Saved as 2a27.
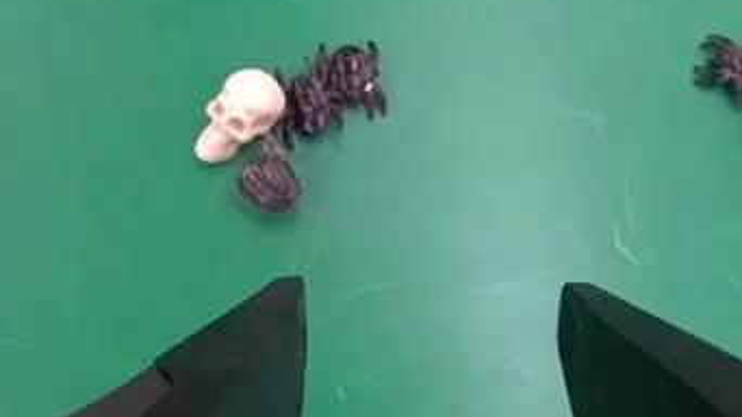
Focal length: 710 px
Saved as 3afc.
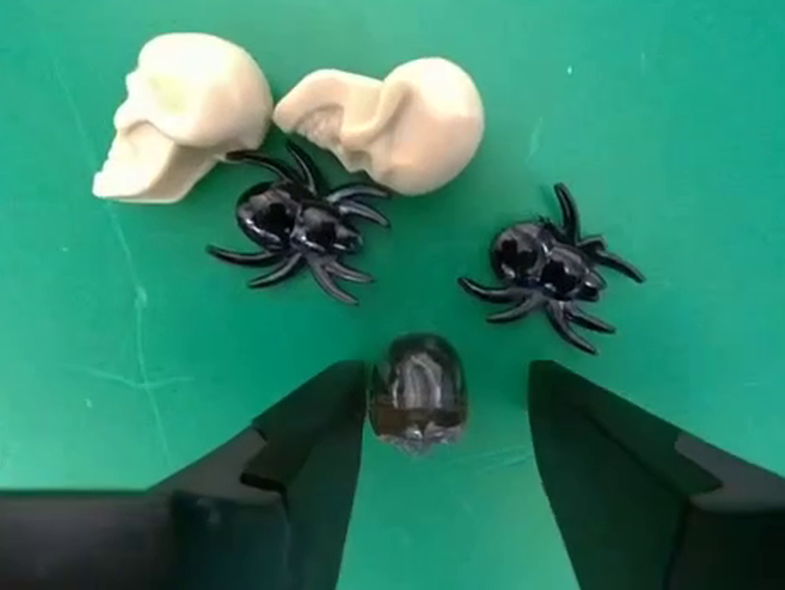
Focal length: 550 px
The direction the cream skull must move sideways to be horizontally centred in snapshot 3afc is right.
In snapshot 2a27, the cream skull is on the left.
